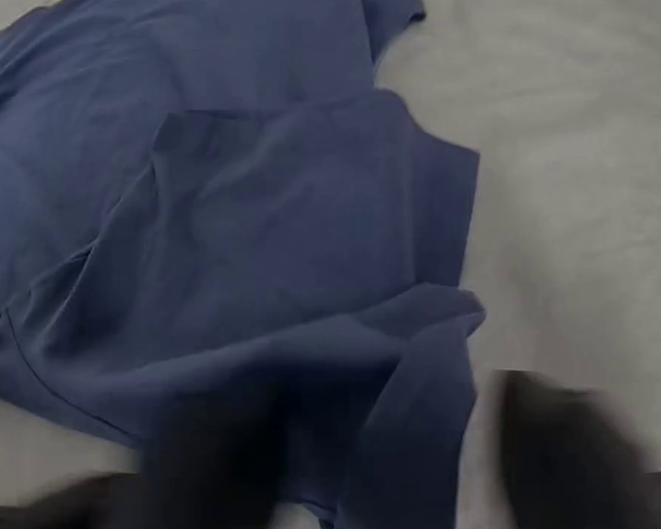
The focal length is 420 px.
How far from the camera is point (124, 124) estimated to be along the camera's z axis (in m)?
0.235

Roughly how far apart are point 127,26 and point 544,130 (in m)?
0.347

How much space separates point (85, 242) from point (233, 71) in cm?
13.2

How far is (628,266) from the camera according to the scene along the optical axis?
13.9 cm

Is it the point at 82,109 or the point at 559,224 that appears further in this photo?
the point at 82,109

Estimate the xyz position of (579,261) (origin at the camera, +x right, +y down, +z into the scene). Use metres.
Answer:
(0.097, 0.002, 0.146)

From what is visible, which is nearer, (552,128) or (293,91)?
(552,128)

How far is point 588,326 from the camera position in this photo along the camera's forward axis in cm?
13.5

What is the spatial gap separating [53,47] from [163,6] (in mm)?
128

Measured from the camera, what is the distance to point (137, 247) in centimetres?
16.6

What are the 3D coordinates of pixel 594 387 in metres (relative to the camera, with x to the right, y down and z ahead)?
(0.090, 0.047, 0.125)

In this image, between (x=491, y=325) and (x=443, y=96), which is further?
(x=443, y=96)

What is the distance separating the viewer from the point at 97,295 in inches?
6.29

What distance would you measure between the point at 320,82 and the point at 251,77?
0.045 m

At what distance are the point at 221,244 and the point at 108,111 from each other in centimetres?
16.8

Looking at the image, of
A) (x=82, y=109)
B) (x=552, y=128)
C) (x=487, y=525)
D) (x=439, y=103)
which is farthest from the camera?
(x=82, y=109)

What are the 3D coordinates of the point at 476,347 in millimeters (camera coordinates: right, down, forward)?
(51, 31, 143)

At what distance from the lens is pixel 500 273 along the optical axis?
15.3cm

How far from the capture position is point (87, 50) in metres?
0.306

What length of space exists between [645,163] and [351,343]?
0.158 metres

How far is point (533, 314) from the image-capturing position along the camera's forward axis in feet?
0.468

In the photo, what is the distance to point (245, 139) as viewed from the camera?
0.574 ft

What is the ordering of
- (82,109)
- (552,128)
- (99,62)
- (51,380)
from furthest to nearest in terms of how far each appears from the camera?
(99,62)
(82,109)
(552,128)
(51,380)
